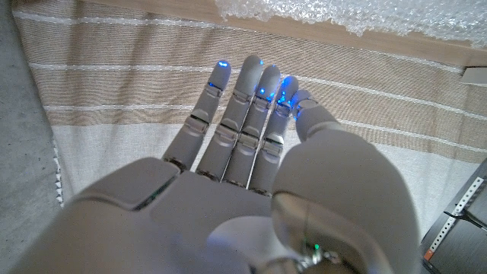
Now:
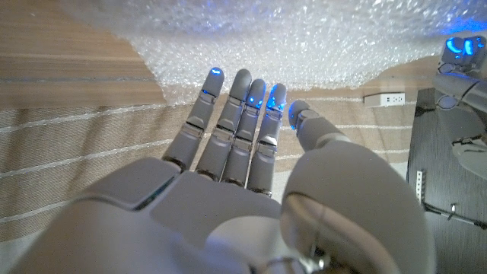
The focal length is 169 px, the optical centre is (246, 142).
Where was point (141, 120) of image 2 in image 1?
[187, 39]
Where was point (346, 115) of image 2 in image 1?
[427, 87]
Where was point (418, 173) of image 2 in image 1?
[478, 179]
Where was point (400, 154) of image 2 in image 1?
[476, 152]
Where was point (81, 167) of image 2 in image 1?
[129, 76]
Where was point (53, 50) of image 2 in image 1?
out of view
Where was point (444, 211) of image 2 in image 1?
[485, 226]
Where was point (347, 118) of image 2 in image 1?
[426, 91]
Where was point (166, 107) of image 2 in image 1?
[214, 29]
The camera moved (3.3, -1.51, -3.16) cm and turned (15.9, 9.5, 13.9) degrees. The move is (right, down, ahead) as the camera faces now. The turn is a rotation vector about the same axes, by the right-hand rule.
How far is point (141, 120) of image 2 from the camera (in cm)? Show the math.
Match in image 1: (187, 39)
Lens distortion: small, but non-square pixels can throw off triangulation
Depth by eye ≈ 52.1 cm
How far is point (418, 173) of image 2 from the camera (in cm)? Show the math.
Match in image 1: (478, 179)
Lens distortion: small
Without the rotation = (478, 179) rotated by (-15.9, -9.5, -13.9) degrees = (427, 171)
Shift in x = 427 - 418 = 9 px, too small to triangulate
Depth by eye ≈ 159.8 cm
